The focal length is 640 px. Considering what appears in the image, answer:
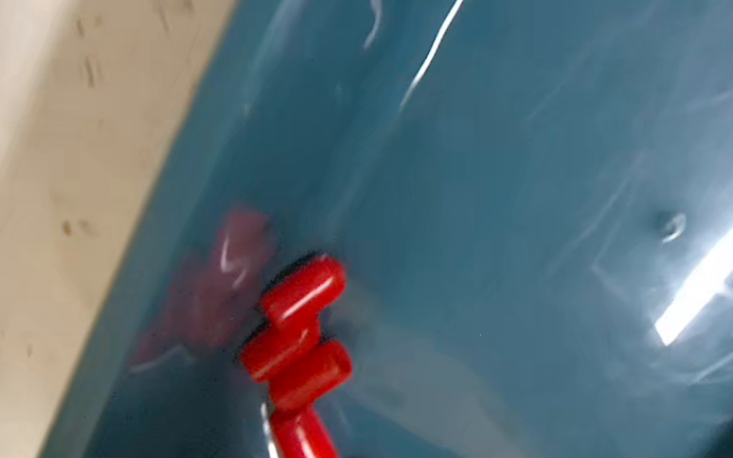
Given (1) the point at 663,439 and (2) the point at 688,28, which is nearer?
(2) the point at 688,28

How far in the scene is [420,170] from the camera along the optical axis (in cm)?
14.1

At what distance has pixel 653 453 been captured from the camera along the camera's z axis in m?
0.150

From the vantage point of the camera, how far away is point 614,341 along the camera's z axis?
144 millimetres

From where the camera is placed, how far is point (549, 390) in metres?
0.150

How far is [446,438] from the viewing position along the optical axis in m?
0.159

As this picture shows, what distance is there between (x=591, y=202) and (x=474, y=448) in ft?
0.216

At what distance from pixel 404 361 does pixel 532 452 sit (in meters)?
0.040

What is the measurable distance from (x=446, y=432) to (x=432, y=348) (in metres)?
0.022

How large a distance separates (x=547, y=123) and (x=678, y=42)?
0.104 feet

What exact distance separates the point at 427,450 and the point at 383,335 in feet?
0.104

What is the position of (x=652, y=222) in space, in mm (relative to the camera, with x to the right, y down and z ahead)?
(65, -1, 134)

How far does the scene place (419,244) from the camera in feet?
0.479

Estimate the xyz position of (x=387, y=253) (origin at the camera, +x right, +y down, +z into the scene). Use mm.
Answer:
(6, 5, 148)

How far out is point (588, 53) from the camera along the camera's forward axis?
0.417 feet

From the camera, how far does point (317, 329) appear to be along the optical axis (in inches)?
5.91

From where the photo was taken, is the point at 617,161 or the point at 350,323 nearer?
the point at 617,161

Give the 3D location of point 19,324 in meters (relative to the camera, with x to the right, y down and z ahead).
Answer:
(-0.079, 0.021, 0.171)

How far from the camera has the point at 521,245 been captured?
0.141 m

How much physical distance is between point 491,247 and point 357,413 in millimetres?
52
